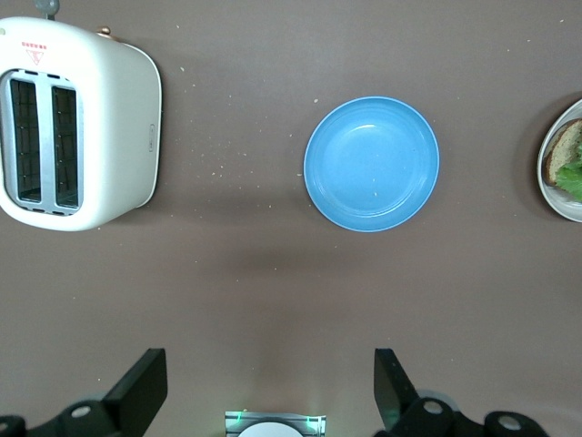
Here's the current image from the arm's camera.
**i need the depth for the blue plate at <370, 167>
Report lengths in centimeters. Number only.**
53.4

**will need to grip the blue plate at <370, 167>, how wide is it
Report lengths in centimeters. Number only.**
19.8

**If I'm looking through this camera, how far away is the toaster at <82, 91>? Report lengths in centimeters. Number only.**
35.8

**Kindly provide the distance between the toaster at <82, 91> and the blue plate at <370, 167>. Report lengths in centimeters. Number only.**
38.0

